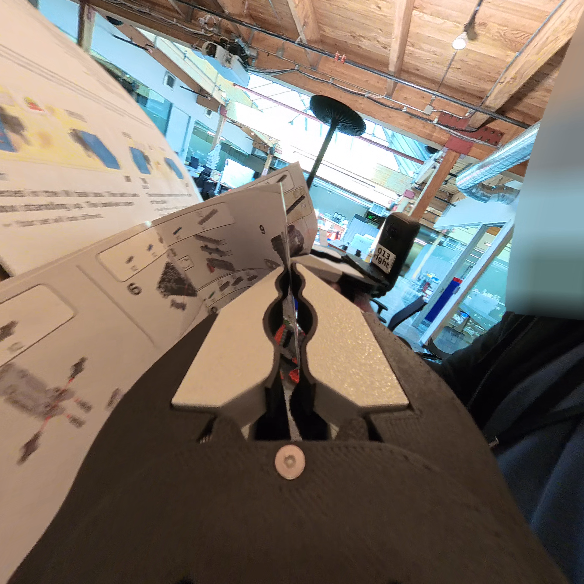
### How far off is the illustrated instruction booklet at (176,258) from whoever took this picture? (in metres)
0.173 metres.

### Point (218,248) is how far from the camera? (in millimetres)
159 millimetres.

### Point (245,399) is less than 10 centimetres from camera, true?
Yes.

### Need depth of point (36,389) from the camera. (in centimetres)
9.4 centimetres.

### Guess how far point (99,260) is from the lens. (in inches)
5.0 inches.

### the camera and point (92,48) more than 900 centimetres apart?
No.

